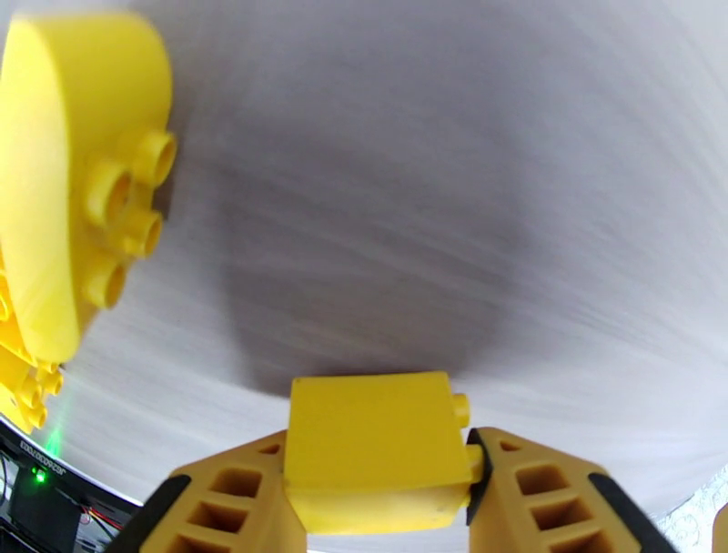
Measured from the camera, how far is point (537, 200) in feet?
0.241

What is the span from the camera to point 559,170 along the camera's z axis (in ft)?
0.229

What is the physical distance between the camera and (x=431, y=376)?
93 millimetres

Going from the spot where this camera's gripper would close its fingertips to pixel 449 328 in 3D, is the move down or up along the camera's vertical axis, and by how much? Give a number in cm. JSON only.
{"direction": "up", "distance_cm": 3.4}

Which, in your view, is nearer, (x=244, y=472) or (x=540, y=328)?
(x=244, y=472)

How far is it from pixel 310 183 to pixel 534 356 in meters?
0.075

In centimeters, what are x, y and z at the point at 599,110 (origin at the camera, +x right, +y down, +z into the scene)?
(4.6, -3.2, 6.3)

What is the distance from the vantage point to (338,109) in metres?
0.062

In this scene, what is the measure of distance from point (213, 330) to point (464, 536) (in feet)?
0.242

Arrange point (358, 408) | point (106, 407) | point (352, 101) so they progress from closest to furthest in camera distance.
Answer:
point (352, 101) < point (358, 408) < point (106, 407)

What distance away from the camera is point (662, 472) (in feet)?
0.659

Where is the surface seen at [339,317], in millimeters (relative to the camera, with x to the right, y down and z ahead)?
(-8, 11, 86)

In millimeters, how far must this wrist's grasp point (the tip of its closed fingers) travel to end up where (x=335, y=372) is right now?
26

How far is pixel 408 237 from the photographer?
0.077m

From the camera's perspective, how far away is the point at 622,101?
2.42 inches

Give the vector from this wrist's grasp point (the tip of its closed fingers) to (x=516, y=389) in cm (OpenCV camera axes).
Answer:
(4.0, -1.2, 1.6)

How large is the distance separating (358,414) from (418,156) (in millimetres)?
56

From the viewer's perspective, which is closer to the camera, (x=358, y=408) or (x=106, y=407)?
(x=358, y=408)

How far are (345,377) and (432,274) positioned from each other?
3.5 centimetres

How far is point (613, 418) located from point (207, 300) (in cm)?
15.6

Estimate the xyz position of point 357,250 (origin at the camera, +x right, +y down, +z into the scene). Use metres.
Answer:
(-0.004, -0.004, 0.078)

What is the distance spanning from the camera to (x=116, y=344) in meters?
0.089

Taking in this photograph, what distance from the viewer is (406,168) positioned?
0.069 meters

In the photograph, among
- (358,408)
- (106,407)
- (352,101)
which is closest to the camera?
(352,101)

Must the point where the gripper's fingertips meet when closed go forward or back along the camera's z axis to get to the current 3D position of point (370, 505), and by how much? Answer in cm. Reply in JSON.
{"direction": "back", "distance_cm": 2.3}

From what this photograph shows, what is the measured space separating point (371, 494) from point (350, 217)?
55 millimetres

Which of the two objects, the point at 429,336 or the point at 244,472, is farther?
the point at 429,336
